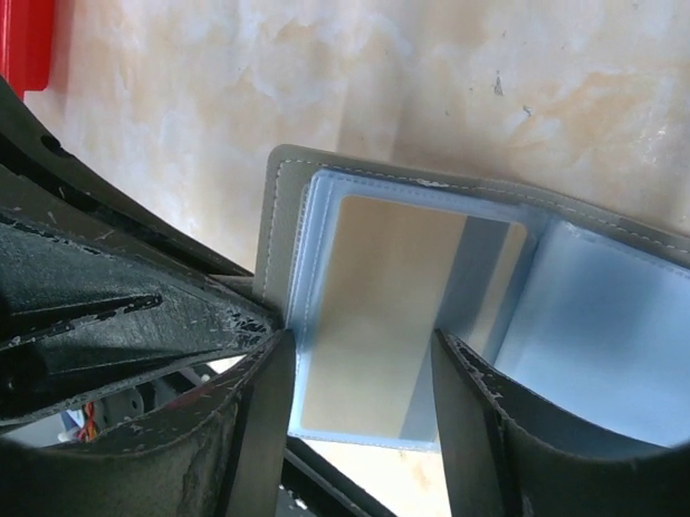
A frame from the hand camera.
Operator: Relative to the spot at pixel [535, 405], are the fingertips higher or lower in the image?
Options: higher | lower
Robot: higher
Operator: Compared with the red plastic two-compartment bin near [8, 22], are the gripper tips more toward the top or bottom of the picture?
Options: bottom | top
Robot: bottom
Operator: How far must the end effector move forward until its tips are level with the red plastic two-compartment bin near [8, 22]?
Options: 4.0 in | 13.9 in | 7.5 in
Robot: 7.5 in
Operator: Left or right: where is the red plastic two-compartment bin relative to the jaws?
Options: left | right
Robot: left
